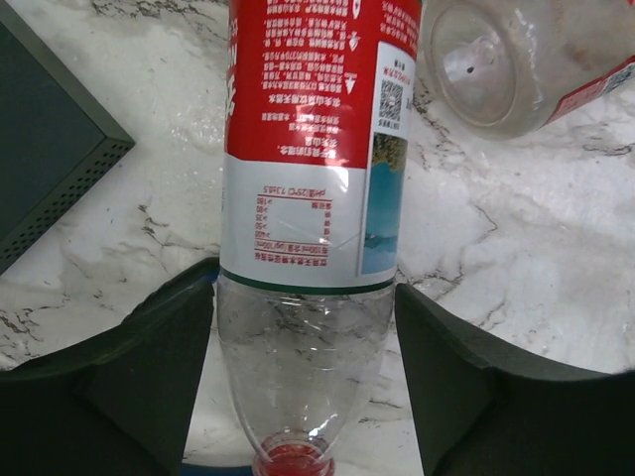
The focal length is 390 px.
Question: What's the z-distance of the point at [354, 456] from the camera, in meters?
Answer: It's roughly 0.190 meters from the lens.

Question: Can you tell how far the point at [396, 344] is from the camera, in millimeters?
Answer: The point at [396, 344] sits about 182 millimeters away.

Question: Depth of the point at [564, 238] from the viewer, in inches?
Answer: The point at [564, 238] sits about 6.9 inches away.

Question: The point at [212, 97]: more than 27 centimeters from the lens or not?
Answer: no

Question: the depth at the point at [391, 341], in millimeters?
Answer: I'd say 182 millimeters.

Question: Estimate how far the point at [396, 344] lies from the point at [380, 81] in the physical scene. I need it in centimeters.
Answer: That's roughly 12.0 centimeters.

